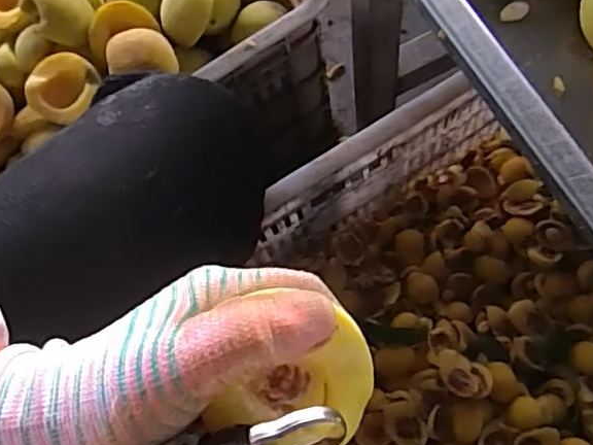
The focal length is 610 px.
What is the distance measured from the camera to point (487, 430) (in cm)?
51.3

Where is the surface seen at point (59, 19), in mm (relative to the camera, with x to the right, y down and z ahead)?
(-212, -183, 571)

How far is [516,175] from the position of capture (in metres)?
0.61

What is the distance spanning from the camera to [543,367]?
0.54 metres

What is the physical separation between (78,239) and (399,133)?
0.28 meters

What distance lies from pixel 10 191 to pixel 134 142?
0.08m

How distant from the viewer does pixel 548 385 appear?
534mm

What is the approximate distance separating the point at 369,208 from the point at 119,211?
0.31 m

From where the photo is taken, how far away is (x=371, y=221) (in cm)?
63.4

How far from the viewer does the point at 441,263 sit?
0.60 meters

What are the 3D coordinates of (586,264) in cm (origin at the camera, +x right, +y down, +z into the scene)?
(27.4, 3.9, 55.4)

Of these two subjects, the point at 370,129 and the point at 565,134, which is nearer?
the point at 565,134

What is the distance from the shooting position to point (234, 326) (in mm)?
208

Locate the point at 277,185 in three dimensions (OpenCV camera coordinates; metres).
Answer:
(-0.015, -0.031, 0.515)

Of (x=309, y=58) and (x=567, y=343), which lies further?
(x=309, y=58)

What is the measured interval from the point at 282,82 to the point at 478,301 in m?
0.31

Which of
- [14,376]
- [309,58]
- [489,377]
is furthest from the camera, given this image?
[309,58]

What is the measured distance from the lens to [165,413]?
211 mm

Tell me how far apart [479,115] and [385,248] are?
0.17 metres

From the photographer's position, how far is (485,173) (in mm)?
626

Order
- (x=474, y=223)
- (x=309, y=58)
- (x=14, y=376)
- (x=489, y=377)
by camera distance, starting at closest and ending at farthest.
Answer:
(x=14, y=376) < (x=489, y=377) < (x=474, y=223) < (x=309, y=58)

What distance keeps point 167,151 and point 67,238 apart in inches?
3.30

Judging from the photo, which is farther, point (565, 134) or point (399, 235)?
point (399, 235)
